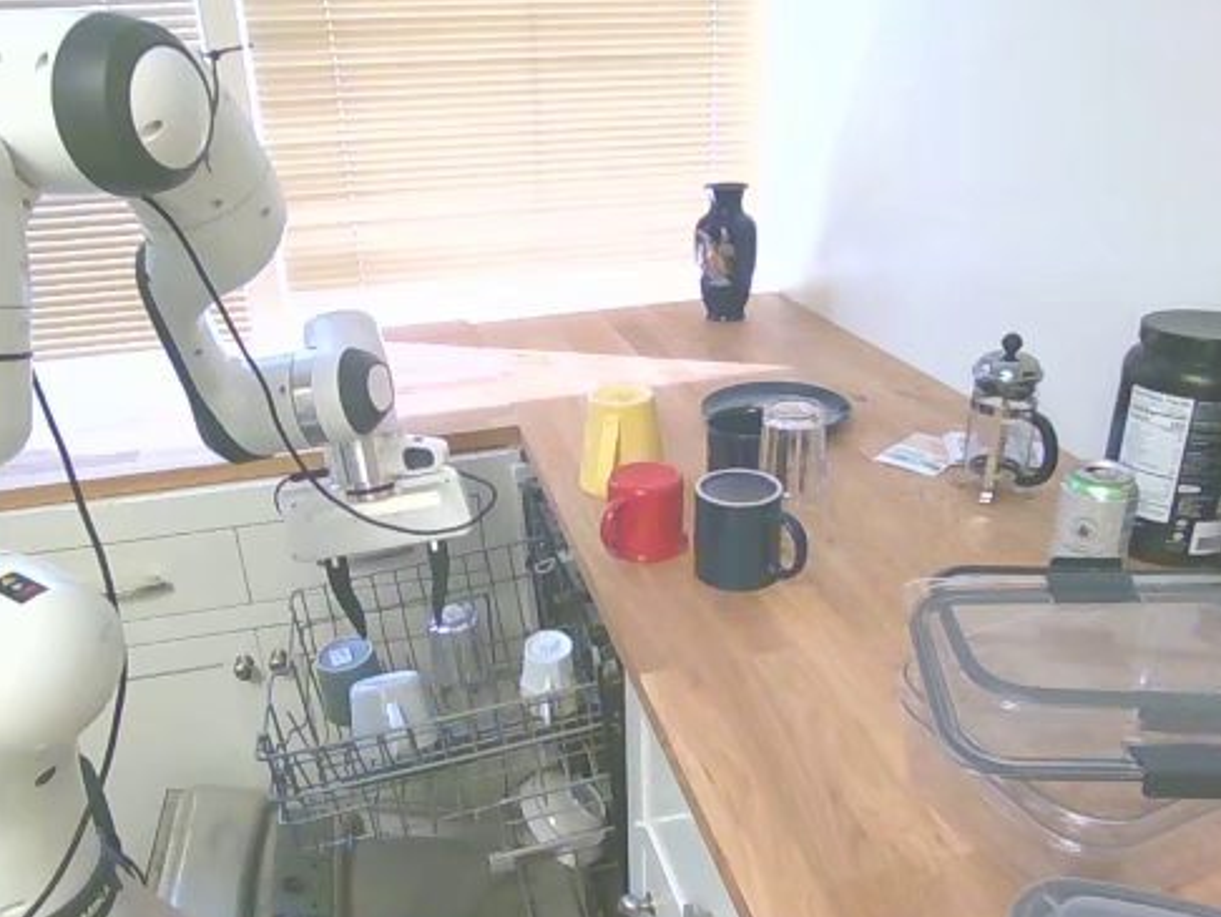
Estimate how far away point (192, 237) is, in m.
0.73
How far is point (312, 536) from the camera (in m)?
1.05
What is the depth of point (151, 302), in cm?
81.1
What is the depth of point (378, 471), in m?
1.02
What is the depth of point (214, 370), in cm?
89.7
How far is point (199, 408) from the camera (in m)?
0.91
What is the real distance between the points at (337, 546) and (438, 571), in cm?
11.1
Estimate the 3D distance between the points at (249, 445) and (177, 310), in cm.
17.0
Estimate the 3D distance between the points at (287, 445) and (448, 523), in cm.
19.8
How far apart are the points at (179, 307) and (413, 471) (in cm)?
30.5
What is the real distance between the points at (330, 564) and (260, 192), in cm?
45.3
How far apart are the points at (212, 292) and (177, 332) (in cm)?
7.5
